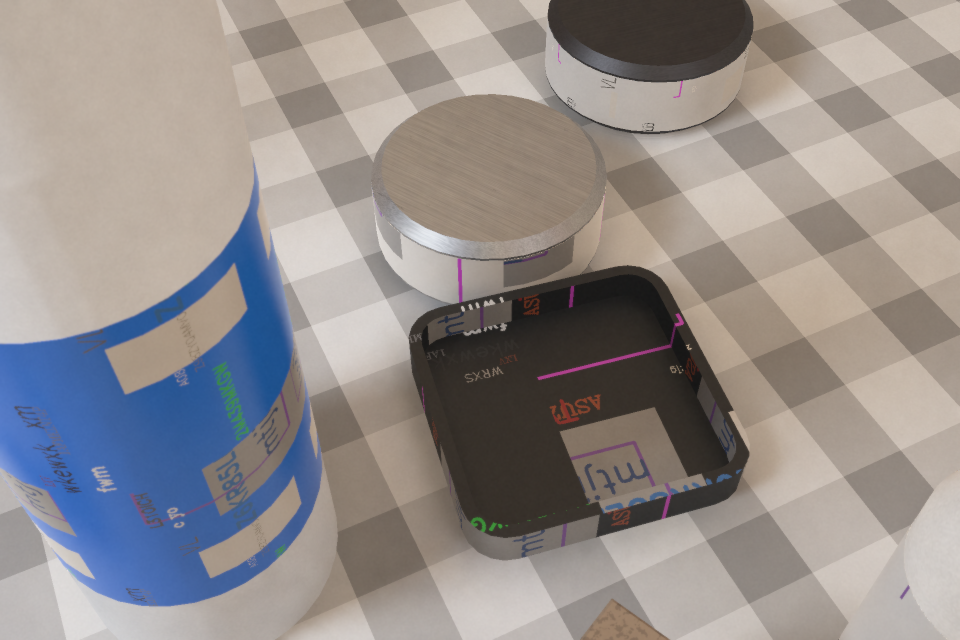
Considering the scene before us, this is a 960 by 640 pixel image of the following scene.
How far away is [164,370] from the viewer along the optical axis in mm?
206

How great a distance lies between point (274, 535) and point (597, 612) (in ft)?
0.330

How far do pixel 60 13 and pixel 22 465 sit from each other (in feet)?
0.353

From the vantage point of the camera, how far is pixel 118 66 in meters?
0.164

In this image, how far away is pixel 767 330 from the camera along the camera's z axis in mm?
379

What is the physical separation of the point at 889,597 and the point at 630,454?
0.110 metres

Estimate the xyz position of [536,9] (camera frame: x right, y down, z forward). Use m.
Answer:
(0.026, -0.145, 0.500)

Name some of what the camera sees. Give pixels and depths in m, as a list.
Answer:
- tray (573,411): 0.355 m

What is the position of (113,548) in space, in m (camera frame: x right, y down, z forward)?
(-0.085, 0.053, 0.249)

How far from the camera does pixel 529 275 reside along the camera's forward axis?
1.214ft

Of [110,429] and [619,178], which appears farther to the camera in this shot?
[619,178]

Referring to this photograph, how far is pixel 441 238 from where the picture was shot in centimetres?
36.2

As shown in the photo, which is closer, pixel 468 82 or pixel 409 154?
pixel 409 154

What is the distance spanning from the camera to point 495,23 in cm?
49.3

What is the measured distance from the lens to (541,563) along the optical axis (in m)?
0.324

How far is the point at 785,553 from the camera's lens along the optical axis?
325 millimetres

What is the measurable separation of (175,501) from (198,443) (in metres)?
0.019

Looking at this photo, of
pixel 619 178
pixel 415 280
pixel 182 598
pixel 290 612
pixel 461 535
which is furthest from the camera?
pixel 619 178
